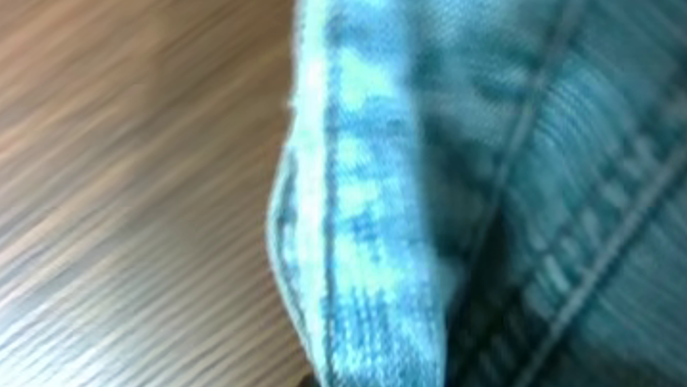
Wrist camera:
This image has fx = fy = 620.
viewer distance to pixel [48, 351] (cm) = 10.6
pixel [0, 140] camera distance (cm) = 10.7
distance from camera to pixel [201, 50] (cm) = 10.6
real distance pixel [414, 79] to pixel [201, 50] (cm) = 3.6
